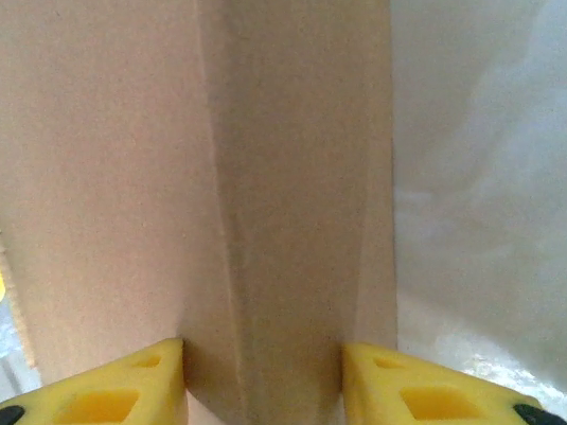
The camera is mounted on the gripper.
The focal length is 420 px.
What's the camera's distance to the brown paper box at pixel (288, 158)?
7.4 cm.
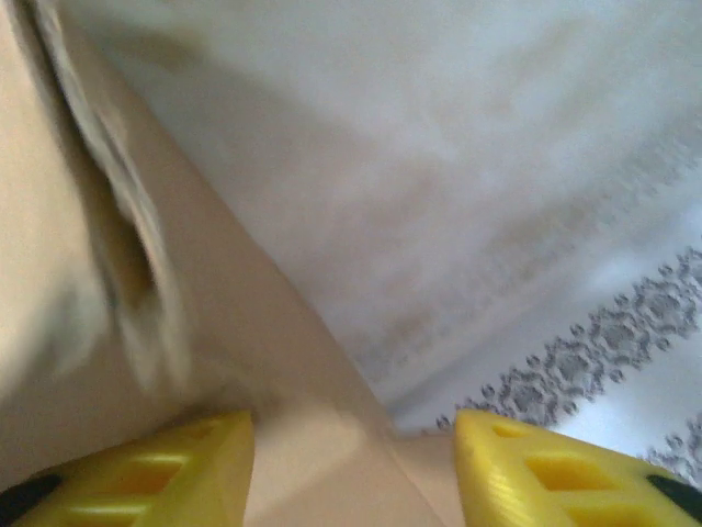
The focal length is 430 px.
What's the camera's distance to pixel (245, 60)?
7.5 cm.
